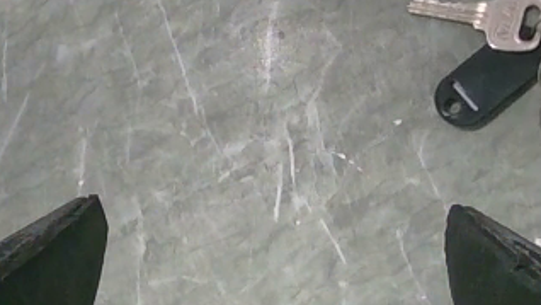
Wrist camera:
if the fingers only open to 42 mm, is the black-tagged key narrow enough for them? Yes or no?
Yes.
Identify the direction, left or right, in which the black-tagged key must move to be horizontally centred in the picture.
Left.
